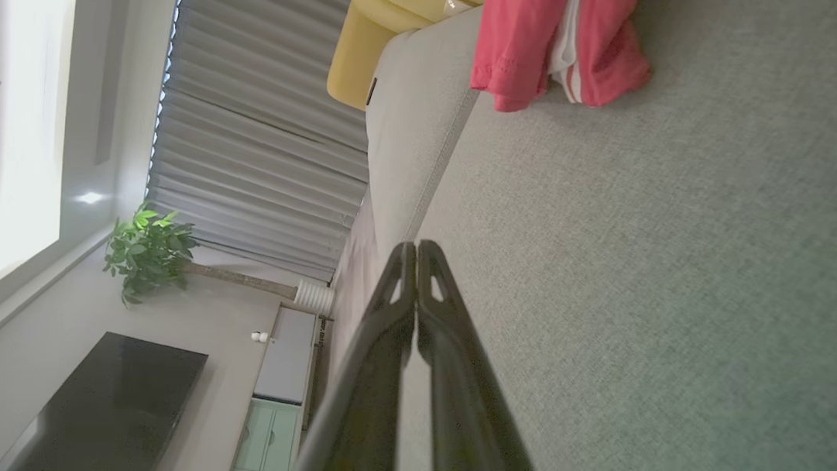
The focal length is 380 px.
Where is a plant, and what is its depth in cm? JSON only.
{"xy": [149, 250], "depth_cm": 309.0}
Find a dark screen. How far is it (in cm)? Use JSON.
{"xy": [118, 402], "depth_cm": 227.3}
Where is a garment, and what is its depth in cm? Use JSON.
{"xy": [558, 6], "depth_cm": 18.4}
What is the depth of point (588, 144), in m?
0.205
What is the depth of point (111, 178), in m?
3.683
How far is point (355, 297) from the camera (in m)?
2.823
